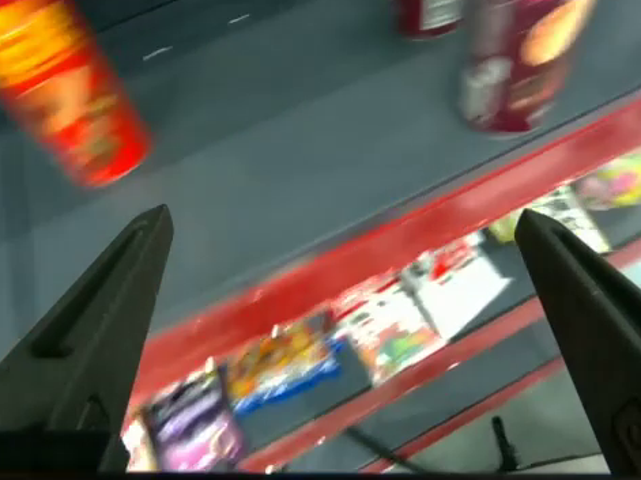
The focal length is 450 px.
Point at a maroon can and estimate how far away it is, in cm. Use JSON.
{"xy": [430, 25], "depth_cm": 40.6}
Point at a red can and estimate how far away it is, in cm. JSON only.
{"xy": [12, 31], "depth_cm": 26.7}
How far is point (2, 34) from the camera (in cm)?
26.5
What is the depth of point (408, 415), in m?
1.007
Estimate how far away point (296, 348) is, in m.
0.680
